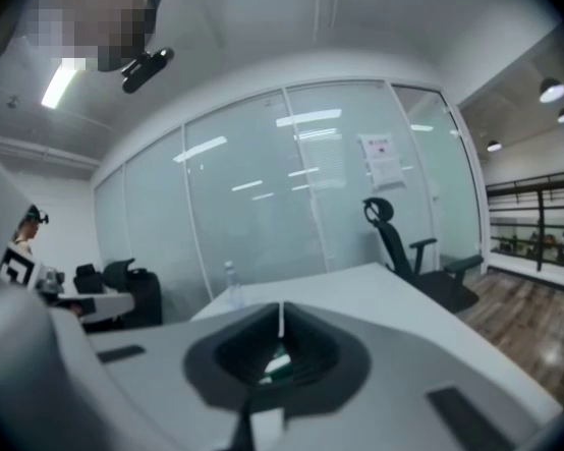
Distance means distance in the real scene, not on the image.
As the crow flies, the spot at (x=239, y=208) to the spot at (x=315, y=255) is seventy-three centimetres.
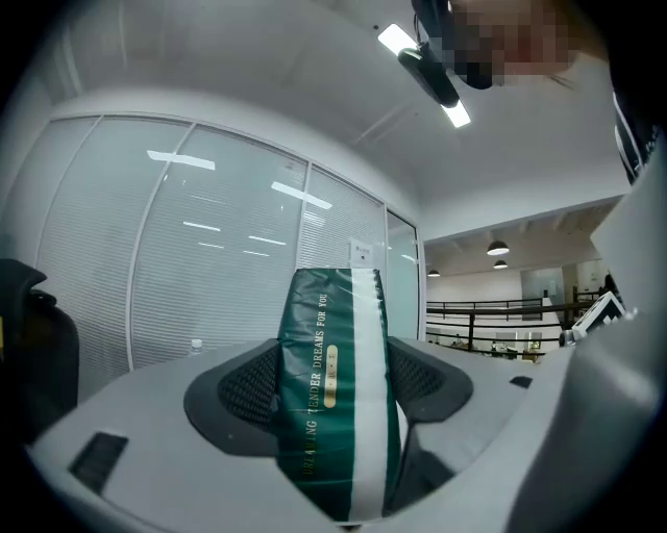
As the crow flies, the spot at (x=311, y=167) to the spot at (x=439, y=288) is six hundred fifty-one centimetres.
